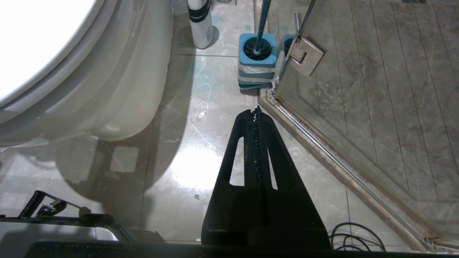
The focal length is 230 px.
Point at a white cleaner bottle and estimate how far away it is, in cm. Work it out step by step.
Pixel: (199, 23)
Edge pixels: (190, 24), (212, 23)
Span in pixels = √((212 − 190)² + (24 − 23)²) = 22 px
Real span ≈ 7.1 cm
Distance from the camera = focal length × real span / span in pixels = 230 × 7.1 / 22 = 74.2 cm
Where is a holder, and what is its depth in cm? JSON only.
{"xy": [258, 53], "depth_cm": 62.8}
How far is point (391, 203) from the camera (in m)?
0.597
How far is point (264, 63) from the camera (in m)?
0.612
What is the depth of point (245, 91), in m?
0.754
